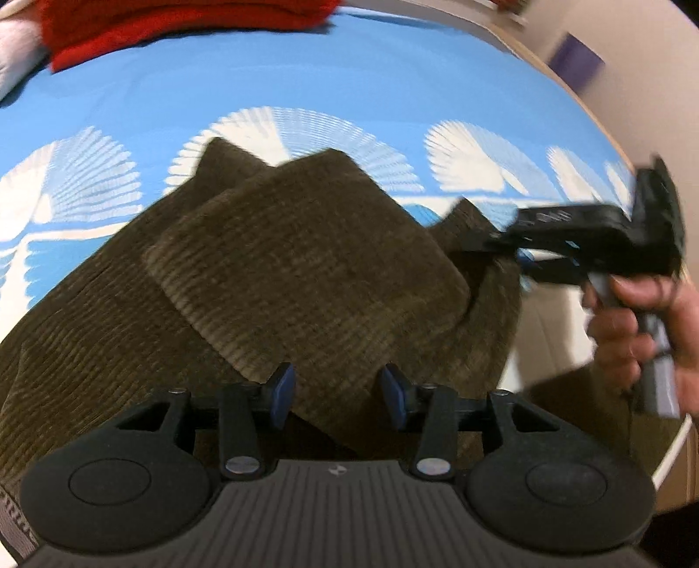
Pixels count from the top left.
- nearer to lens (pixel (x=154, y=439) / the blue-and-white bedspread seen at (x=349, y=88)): Pixel (x=154, y=439)
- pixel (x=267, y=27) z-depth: 47 centimeters
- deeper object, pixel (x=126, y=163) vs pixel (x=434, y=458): Pixel (x=126, y=163)
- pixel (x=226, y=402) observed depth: 9 centimeters
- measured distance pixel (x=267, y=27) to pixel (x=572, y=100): 97 centimeters
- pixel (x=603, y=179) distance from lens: 58 centimeters
